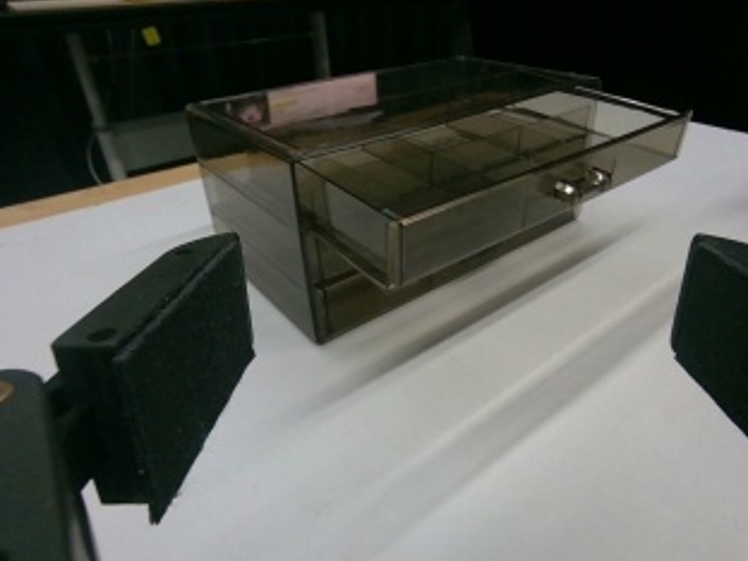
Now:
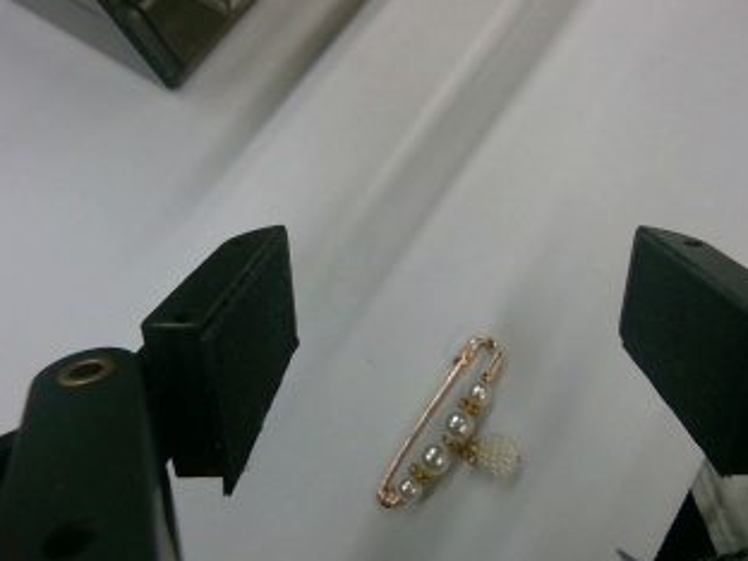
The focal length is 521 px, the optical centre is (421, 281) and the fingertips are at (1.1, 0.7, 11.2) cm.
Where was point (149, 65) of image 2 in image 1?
[313, 325]
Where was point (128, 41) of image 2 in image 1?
[308, 307]
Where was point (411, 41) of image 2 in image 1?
[492, 356]
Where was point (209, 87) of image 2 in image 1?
[343, 350]
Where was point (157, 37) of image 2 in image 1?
[325, 309]
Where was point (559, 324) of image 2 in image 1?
out of view
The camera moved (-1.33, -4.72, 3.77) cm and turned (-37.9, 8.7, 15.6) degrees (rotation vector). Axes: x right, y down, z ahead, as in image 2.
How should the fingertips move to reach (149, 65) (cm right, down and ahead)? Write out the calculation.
Same point in image 1: (313, 325)
Lens distortion: small
Corrected for the turn = (313, 325) rotated by (37.9, -8.7, -15.6) degrees = (164, -10)
Shift in y = -10 − 65 = -75 px
Pixels from centre = -10 − 281 = -291 px
Depth = (focal length × move down − pixels from centre × move ahead) ÷ shift = (521 × (-4.72) − (-291) × 3.77) ÷ (-75) = (-2459.12 − (-1097.07)) ÷ (-75) = -1362.05 ÷ (-75) = 18.2 cm
Right of the camera ≈ -9.7 cm
Down from the camera ≈ -7.6 cm
From the fingertips = (right, down, depth) − fingertips = (-9.7, -7.6, 18.2) − (1.1, 0.7, 11.2) = (-10.8, -8.3, 7.0) cm
Between the fingers? no
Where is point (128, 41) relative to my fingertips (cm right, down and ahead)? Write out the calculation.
Same point in image 1: (308, 307)
Lens distortion: small
Corrected for the turn = (308, 307) rotated by (37.9, -8.7, -15.6) degrees = (146, -33)
Shift in y = -33 − 41 = -74 px
Pixels from centre = -33 − 281 = -314 px
Depth = (focal length × move down − pixels from centre × move ahead) ÷ shift = (521 × (-4.72) − (-314) × 3.77) ÷ (-74) = (-2459.12 − (-1183.78)) ÷ (-74) = -1275.34 ÷ (-74) = 17.2 cm
Right of the camera ≈ -9.8 cm
Down from the camera ≈ -8.1 cm
From the fingertips = (right, down, depth) − fingertips = (-9.8, -8.1, 17.2) − (1.1, 0.7, 11.2) = (-10.9, -8.8, 6.0) cm
Between the fingers? no
